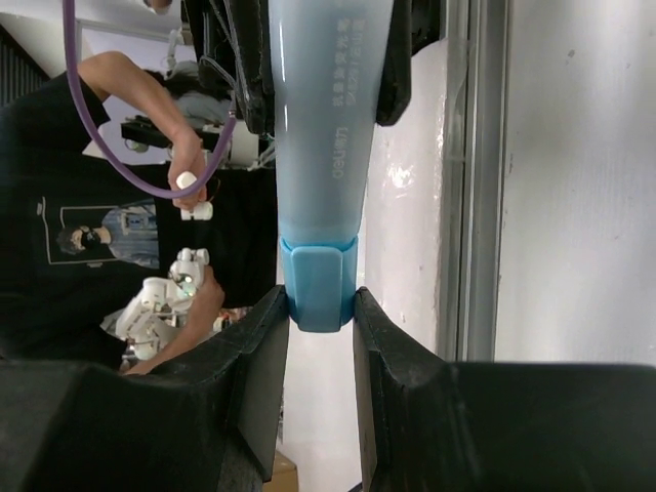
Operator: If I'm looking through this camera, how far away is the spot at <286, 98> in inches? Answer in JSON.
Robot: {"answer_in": 3.4}
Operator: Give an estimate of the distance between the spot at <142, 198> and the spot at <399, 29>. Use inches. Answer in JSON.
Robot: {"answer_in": 37.4}
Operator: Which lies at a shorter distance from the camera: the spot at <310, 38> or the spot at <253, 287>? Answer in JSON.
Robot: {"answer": "spot at <310, 38>"}
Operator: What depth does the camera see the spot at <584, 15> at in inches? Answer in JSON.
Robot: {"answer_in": 8.4}
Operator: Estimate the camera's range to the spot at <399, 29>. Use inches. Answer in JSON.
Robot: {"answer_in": 3.5}
